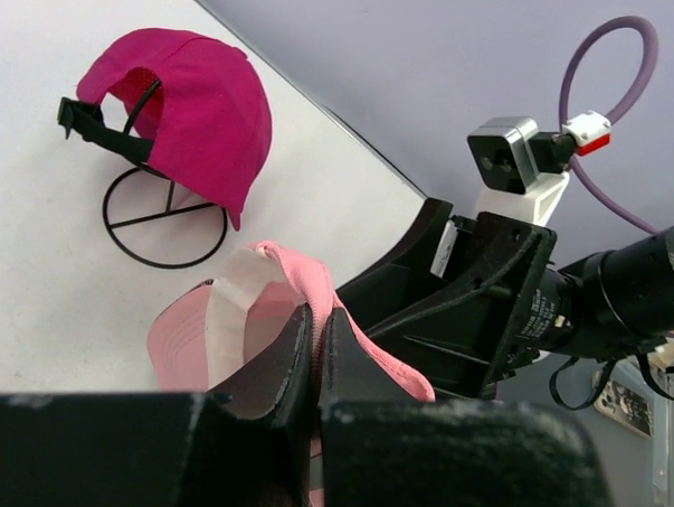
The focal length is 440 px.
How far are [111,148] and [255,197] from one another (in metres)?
0.284

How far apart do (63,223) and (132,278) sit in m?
0.094

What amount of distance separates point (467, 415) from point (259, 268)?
0.153m

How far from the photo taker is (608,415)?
0.747 meters

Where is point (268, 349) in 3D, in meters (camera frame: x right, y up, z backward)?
(-0.016, -0.022, -0.102)

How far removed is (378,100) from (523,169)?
0.558m

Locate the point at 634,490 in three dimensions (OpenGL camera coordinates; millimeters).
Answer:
(492, -392, -706)

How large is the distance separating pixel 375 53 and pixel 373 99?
0.078 metres

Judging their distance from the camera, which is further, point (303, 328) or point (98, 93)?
point (98, 93)

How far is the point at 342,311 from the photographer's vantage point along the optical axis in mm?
136

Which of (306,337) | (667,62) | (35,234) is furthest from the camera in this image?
(667,62)

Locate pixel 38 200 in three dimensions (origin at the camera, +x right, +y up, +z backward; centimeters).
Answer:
(-32.4, 5.7, -47.7)

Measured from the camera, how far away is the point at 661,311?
9.27 inches

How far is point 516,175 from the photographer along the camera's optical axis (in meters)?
0.255

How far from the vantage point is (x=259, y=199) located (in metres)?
0.615

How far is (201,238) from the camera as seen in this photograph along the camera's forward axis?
21.58 inches

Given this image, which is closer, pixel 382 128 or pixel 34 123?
pixel 34 123

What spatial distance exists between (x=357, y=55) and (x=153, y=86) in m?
0.484

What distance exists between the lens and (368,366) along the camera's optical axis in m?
0.092

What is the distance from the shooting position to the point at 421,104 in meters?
0.735

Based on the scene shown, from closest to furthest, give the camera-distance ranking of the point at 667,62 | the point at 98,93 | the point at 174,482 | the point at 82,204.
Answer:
the point at 174,482, the point at 98,93, the point at 82,204, the point at 667,62

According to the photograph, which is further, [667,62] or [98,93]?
[667,62]

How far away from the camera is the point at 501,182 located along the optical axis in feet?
0.892
